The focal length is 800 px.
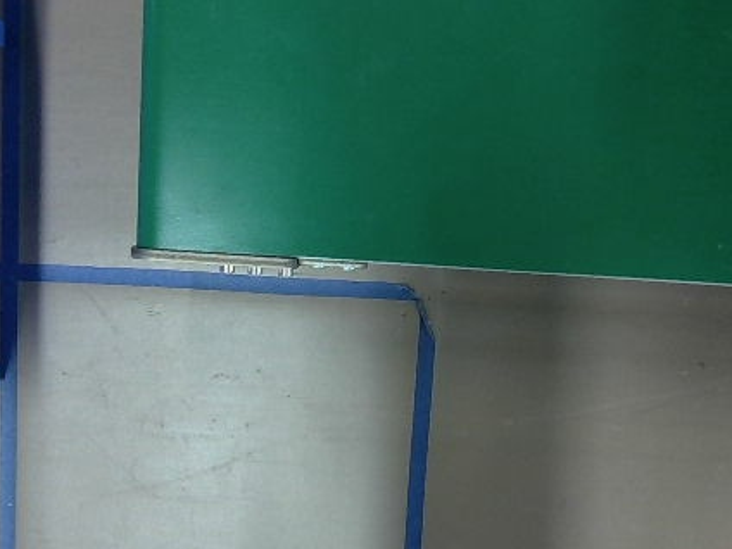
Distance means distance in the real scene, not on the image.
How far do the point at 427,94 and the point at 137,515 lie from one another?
0.975ft

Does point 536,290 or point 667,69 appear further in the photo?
point 536,290

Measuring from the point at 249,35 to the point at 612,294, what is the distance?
24.7 centimetres

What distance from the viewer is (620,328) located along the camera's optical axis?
1.516 ft

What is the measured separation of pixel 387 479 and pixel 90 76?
0.286m

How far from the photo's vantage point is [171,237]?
1.266 ft

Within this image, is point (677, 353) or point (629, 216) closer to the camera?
point (629, 216)

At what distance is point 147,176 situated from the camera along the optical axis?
384mm

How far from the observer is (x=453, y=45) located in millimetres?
380

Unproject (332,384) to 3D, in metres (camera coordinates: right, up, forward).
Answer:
(-0.020, -0.064, 0.467)

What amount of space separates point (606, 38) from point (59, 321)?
0.334 meters

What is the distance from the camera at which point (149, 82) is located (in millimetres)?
380

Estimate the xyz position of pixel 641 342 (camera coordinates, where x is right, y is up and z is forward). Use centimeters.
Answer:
(16.1, -4.0, 46.3)

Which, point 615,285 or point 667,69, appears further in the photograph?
point 615,285

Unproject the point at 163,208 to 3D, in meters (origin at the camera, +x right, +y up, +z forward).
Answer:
(-0.097, 0.032, 0.385)

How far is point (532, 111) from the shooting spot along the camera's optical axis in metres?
0.383

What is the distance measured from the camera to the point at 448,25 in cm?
37.9

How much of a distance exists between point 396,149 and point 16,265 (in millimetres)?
234

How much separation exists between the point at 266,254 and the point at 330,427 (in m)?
0.131

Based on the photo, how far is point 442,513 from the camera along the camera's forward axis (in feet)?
1.553

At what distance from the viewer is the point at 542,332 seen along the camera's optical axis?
1.518ft
